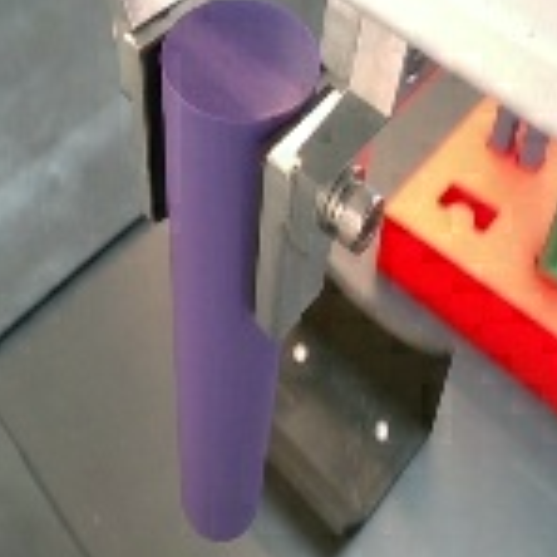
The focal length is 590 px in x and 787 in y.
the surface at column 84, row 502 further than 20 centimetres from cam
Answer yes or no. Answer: Yes.
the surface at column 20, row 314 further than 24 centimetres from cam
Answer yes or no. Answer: Yes.
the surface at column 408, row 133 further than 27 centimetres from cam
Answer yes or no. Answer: Yes.
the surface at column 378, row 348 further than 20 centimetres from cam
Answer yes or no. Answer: Yes.
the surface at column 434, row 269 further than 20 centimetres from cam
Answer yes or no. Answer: Yes.
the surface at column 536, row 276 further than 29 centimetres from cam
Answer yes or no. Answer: Yes.
